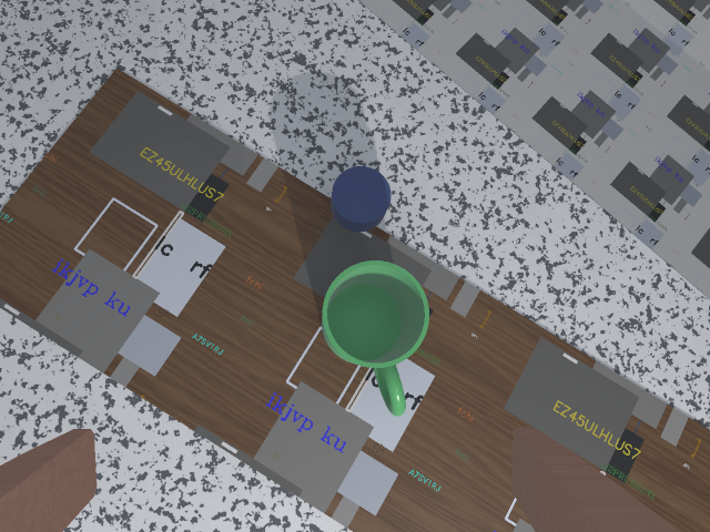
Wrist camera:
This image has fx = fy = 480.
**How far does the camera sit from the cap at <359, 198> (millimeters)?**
386 mm

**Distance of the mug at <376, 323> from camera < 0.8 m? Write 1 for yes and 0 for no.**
1

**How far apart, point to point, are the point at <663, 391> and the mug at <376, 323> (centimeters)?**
25.1 cm

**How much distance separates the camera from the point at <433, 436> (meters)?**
0.385 m

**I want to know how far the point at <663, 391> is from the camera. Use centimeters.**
40.7 cm

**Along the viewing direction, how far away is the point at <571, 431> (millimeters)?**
393 mm

